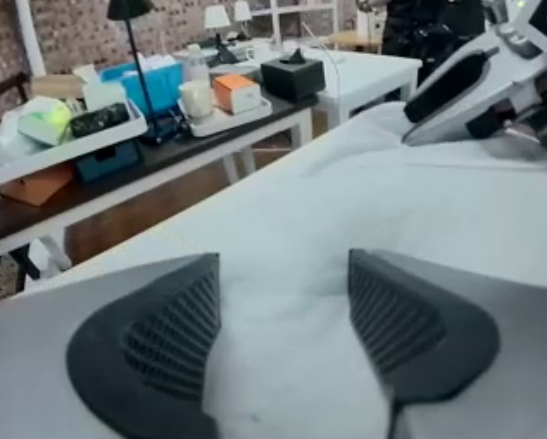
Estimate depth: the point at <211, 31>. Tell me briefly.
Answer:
Close to 221.4 centimeters.
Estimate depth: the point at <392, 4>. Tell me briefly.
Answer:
Close to 96.0 centimeters.
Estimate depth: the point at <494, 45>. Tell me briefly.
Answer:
Close to 13.3 centimeters.
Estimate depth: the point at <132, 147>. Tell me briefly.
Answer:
Close to 52.0 centimeters.
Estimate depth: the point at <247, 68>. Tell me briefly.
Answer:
Close to 83.5 centimeters.
